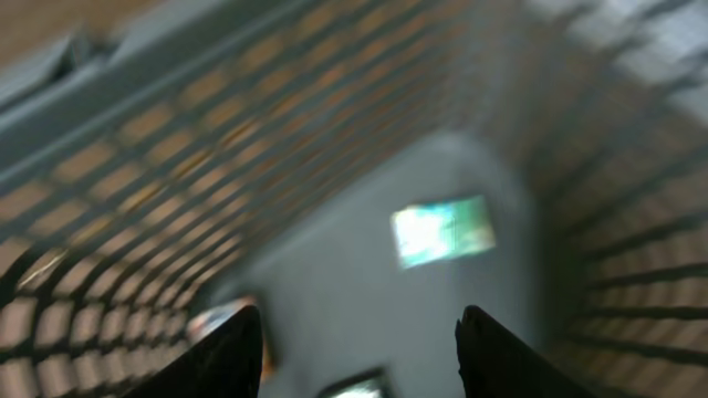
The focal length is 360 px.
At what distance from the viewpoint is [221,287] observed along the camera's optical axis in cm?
36.2

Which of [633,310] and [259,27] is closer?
[259,27]

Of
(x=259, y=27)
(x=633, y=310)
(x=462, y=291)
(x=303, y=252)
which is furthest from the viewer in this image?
(x=303, y=252)

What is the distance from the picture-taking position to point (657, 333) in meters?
0.21

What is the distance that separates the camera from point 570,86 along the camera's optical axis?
24.9 centimetres

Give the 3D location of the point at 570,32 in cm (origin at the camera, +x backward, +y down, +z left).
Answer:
(-22.7, -10.7, -13.6)

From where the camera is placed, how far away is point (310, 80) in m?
0.23

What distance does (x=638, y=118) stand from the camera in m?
0.22

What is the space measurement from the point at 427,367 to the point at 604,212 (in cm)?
19.7

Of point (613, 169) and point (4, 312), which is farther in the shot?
point (613, 169)

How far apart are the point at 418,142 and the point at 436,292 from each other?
0.16m

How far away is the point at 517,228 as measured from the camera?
0.36m

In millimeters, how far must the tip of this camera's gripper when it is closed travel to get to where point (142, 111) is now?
160

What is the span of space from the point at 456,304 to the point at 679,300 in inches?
6.41

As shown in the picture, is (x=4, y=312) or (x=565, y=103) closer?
(x=4, y=312)

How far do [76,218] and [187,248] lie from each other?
0.10 metres

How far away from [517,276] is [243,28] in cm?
30.8

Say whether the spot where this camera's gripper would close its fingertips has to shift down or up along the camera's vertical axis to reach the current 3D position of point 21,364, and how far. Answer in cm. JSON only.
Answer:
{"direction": "down", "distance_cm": 6.2}

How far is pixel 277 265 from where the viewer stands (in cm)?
36.8

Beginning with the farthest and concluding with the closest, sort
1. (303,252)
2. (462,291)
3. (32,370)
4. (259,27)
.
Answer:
1. (303,252)
2. (462,291)
3. (32,370)
4. (259,27)

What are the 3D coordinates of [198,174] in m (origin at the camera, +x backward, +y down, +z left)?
(-0.240, -0.017, 0.106)

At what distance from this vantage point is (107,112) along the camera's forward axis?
0.17 m

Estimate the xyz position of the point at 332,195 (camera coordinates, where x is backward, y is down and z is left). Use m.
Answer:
(-0.370, -0.005, 0.025)

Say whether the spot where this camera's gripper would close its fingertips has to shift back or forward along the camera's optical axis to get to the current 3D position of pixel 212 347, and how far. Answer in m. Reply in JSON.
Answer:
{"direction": "back", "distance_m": 0.026}

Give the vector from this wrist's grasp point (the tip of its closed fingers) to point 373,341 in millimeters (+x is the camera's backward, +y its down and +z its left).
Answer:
(-239, 98, -17)

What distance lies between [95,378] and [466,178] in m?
0.35

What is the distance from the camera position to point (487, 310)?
0.33 m
